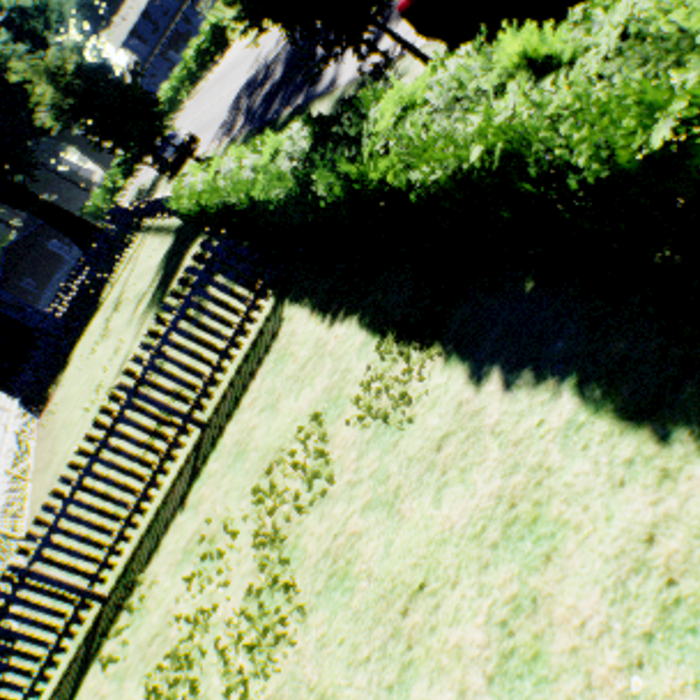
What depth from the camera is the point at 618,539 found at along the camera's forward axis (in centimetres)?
466

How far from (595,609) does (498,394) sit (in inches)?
83.6

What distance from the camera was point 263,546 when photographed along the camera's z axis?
344 inches

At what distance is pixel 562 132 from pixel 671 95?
2.25 ft

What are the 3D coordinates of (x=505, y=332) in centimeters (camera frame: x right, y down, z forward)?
(143, -19, 668)

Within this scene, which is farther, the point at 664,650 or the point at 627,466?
the point at 627,466

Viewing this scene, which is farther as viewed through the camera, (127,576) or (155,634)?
(127,576)

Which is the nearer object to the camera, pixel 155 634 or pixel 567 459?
pixel 567 459

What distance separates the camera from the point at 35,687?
12.8 metres

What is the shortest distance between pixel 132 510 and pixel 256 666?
583 cm

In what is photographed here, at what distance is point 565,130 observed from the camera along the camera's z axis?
12.9 ft

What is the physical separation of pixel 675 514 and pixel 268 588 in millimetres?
4997

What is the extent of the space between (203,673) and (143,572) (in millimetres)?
3648

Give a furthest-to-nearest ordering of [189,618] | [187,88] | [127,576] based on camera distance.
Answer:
[187,88], [127,576], [189,618]

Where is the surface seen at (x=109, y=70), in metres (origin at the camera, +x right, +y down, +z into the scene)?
(-8.48, -9.99, 25.52)

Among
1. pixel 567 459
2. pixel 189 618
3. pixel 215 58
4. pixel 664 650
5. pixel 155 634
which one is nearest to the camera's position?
pixel 664 650

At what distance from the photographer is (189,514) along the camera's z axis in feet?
37.5

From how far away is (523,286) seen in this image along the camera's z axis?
6.76 meters

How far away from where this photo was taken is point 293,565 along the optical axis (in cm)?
803

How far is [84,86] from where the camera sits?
86.9 ft

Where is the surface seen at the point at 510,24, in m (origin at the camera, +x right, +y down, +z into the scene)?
(2.27, -4.61, 9.78)

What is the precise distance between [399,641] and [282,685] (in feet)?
5.57

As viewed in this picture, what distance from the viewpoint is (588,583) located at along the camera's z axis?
4716 millimetres
